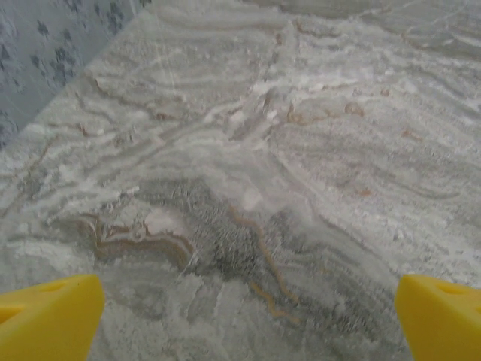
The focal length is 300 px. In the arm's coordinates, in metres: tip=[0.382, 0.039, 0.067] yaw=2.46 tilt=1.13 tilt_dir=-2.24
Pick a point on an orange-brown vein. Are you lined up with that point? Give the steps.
Orange-brown vein: at (261, 241)
Where the gripper would land if lowered straight down: (250, 329)
Error right in the picture ≈ 0.007 m
Error up in the picture ≈ 0.043 m
Picture right, in the arm's axes = (cos(yaw), sin(yaw)) = (cos(2.46), sin(2.46)) = (-0.777, 0.630)
Picture up, in the arm's axes = (-sin(yaw), cos(yaw)) = (-0.630, -0.777)
Move = error right * picture right + error up * picture up = 0.007 * (-0.777, 0.630) + 0.043 * (-0.630, -0.777) = (-0.033, -0.029) m
Goal = tip + move = (0.382, 0.039) + (-0.033, -0.029) = (0.349, 0.010) m
Length of the move = sqrt((-0.033)^2 + (-0.029)^2) = 0.044 m
Lined up (within 0.02 m)? 0.044 >= 0.02, so no
